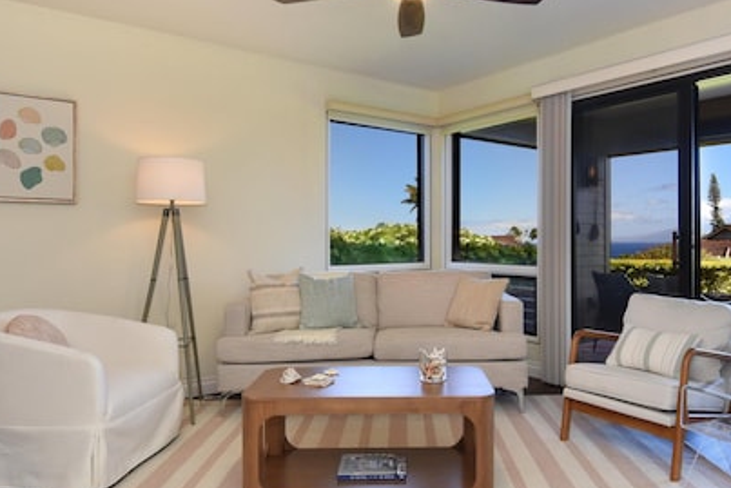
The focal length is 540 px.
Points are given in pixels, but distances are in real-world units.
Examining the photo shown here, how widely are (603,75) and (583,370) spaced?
7.31 ft

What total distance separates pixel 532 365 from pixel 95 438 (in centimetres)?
331

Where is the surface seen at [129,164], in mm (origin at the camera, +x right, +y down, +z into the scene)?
(-1681, -575, 4063)

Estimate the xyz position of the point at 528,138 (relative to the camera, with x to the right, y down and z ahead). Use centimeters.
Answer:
(152, -97, 484)

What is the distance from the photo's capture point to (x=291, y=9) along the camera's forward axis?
360cm

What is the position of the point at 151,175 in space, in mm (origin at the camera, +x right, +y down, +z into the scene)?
(-1384, -450, 3674)

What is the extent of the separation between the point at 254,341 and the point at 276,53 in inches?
92.8

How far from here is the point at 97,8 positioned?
146 inches

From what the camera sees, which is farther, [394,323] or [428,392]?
[394,323]

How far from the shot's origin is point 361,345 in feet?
12.4

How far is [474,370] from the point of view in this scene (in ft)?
9.18

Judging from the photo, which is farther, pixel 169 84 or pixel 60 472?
pixel 169 84

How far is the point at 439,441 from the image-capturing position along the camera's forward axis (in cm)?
310

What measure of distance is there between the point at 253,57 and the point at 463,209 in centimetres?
244

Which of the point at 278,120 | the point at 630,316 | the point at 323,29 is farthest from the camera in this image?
the point at 278,120

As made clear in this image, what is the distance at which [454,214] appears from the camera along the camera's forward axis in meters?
5.50

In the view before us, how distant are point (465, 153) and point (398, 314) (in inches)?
81.9

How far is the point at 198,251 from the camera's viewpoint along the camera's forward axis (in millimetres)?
4324

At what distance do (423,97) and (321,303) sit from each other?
8.45 ft

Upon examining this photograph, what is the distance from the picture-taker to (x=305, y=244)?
4.78 meters

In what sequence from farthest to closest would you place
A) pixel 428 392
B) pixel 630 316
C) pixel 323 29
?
pixel 323 29
pixel 630 316
pixel 428 392

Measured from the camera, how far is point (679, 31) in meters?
3.46

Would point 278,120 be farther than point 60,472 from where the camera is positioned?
Yes
